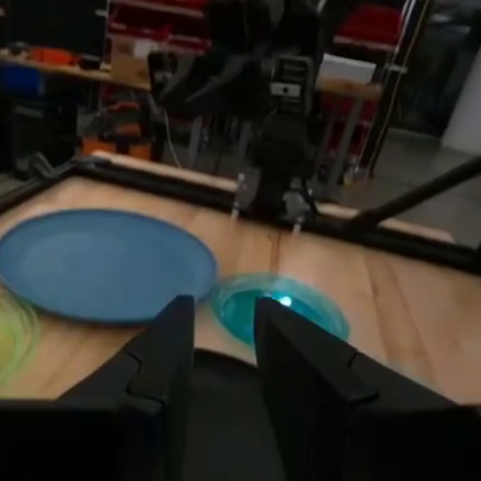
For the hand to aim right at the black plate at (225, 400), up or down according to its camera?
Down from the camera's view.
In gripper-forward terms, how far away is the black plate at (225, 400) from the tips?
About 20.5 cm along the axis.
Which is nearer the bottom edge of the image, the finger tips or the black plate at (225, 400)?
The black plate at (225, 400) is closer to the bottom edge than the finger tips.
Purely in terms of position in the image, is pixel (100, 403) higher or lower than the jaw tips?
In the image, pixel (100, 403) appears lower than the jaw tips.
